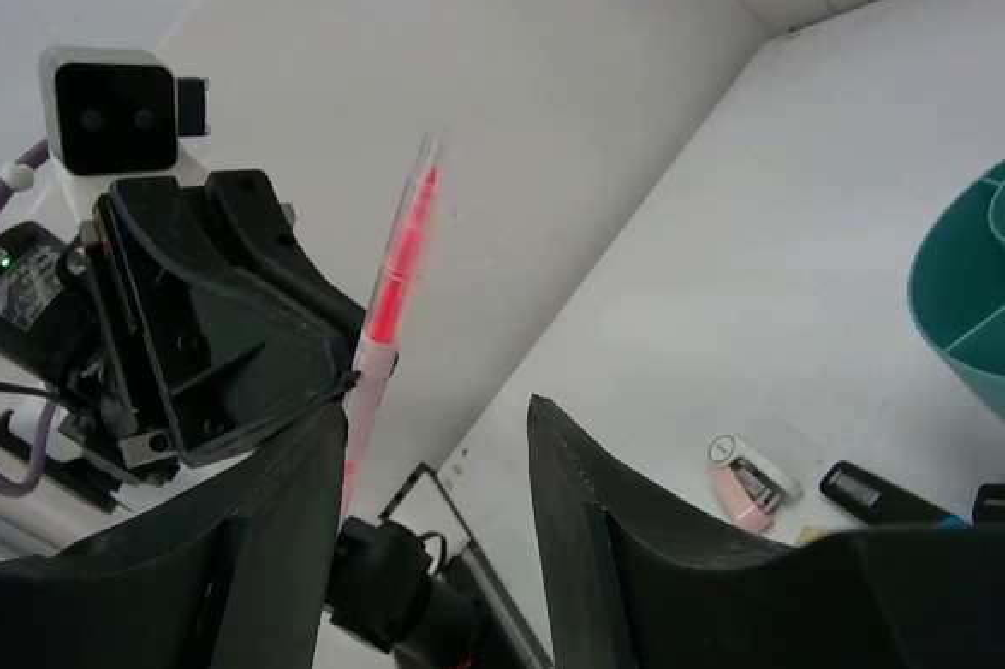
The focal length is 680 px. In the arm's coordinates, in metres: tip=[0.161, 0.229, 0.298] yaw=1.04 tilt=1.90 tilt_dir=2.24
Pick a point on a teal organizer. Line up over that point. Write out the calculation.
Teal organizer: pixel (957, 276)
Where the gripper would land: below the picture
Offset right in the picture ≈ 0.146 m
Offset up in the picture ≈ 0.169 m
Picture right, in the arm's axes = (cos(yaw), sin(yaw)) = (cos(1.04), sin(1.04)) = (0.506, 0.862)
Picture up, in the arm's axes = (-sin(yaw), cos(yaw)) = (-0.862, 0.506)
Move = offset right * picture right + offset up * picture up = 0.146 * (0.506, 0.862) + 0.169 * (-0.862, 0.506) = (-0.072, 0.211) m
Target = tip + move = (0.161, 0.229) + (-0.072, 0.211) = (0.089, 0.440) m
Length of the move = sqrt((-0.072)^2 + 0.211^2) = 0.223 m
Lined up already (within 0.02 m)? 0.223 >= 0.02, so no
